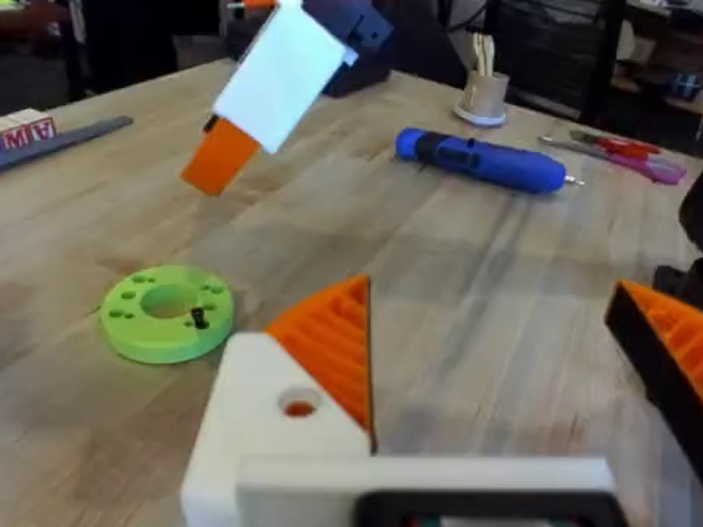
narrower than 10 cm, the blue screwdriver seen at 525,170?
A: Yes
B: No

A

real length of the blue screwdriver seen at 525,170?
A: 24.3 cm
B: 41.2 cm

A

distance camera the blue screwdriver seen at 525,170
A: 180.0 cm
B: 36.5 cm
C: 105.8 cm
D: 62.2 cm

D

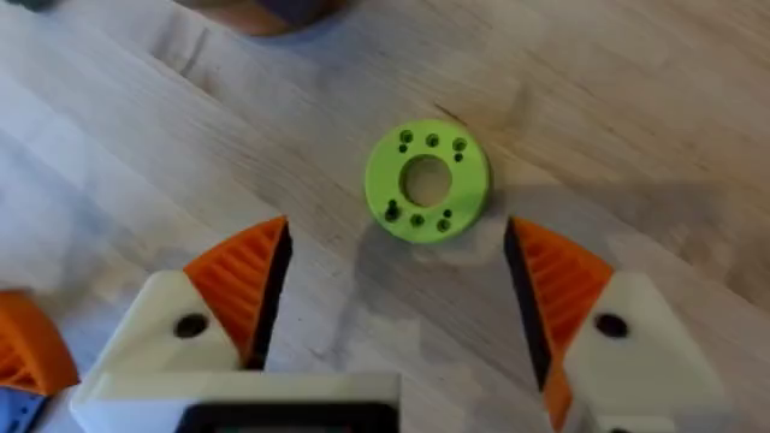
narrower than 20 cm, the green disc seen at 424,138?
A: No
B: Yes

B

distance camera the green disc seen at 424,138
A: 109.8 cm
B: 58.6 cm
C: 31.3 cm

C

